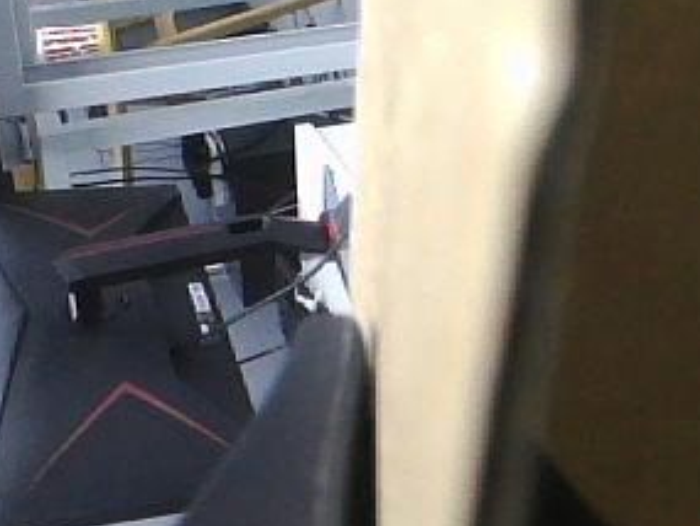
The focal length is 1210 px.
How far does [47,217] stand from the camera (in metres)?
1.929

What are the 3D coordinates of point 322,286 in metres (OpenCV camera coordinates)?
(-0.040, 0.034, 1.827)

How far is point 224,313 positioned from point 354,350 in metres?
1.759

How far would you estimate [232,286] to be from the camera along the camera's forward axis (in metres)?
2.022

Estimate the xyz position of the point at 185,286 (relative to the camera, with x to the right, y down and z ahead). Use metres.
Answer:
(-0.241, 0.033, 1.807)

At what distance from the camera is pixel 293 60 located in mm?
2091

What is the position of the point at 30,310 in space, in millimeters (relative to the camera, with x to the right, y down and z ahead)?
(-450, 65, 1756)

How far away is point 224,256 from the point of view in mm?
1729

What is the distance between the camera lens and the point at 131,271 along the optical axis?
1.698 meters

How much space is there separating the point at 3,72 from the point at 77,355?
54.0 cm

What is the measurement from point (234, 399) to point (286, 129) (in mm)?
880

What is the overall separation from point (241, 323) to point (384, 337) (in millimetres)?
1850

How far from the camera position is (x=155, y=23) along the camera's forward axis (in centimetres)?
299.0

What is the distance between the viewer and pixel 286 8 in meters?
3.224

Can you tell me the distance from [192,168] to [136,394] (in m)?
0.928

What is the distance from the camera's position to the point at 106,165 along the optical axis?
7.382 ft

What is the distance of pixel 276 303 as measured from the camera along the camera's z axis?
2083 mm
